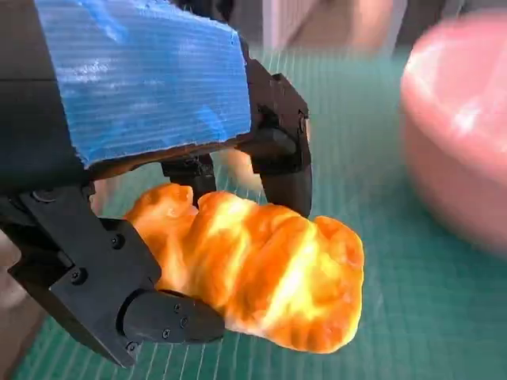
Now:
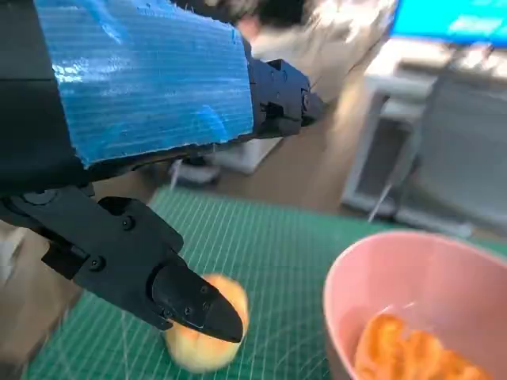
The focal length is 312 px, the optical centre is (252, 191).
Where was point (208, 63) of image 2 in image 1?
moved
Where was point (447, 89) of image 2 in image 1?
out of view
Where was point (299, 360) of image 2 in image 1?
[364, 174]
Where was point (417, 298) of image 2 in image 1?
[487, 105]
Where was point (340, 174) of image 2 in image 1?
[370, 48]
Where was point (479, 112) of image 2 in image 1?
out of view
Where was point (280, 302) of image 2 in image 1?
[336, 130]
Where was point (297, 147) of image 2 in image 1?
[320, 25]
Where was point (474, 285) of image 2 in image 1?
out of view
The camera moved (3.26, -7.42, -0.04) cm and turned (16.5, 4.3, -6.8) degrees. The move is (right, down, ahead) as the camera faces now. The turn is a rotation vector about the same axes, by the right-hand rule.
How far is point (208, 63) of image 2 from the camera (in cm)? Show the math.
Same point in image 1: it moved, so can't triangulate
Depth by eye ≈ 7.0 cm
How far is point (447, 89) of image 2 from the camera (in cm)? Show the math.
Same point in image 1: out of view, so can't triangulate
Depth by eye ≈ 88.3 cm
